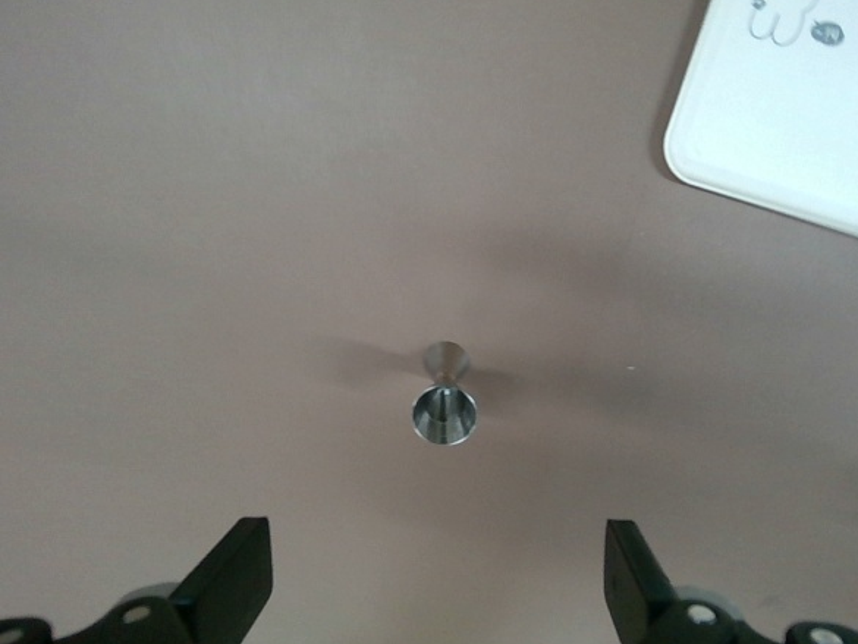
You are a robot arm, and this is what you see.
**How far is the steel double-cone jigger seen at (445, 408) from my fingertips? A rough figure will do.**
Distance is 26 cm.

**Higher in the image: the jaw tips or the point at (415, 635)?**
The jaw tips are higher in the image.

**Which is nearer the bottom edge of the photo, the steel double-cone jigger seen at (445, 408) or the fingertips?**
The fingertips are nearer the bottom of the photo than the steel double-cone jigger seen at (445, 408).

